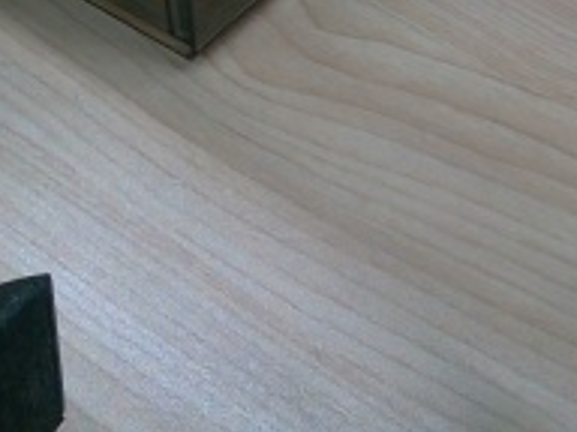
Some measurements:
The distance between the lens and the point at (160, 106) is 0.159m.
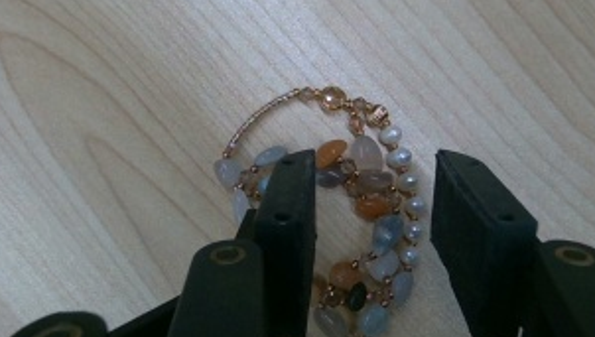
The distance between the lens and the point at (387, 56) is 0.122m.
